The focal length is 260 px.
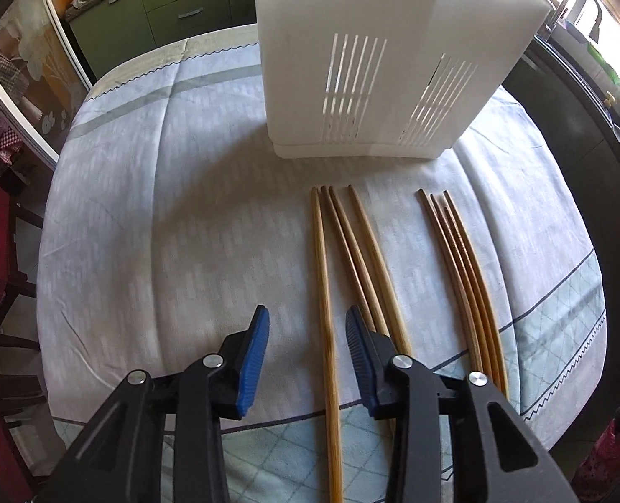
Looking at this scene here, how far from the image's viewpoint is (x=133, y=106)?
185mm

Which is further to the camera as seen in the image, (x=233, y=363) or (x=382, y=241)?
(x=382, y=241)

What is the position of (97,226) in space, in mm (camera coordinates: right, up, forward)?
(-162, 19, 145)

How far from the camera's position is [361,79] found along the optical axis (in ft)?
0.344

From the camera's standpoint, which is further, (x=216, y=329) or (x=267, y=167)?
(x=267, y=167)

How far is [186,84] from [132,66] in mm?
138

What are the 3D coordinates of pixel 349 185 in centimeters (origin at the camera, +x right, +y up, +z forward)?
(2.6, 4.3, 16.4)

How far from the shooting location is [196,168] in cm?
16.4

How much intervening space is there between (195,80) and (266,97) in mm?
153

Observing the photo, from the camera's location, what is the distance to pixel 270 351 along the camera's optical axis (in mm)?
132

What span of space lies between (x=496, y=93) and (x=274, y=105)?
34.3 centimetres

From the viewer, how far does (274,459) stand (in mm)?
112

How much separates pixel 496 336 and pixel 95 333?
0.905 ft

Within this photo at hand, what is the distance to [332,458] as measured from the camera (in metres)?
0.113

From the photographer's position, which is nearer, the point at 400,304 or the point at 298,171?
the point at 400,304

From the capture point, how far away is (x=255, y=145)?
0.172 meters

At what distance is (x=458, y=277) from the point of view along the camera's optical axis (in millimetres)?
149
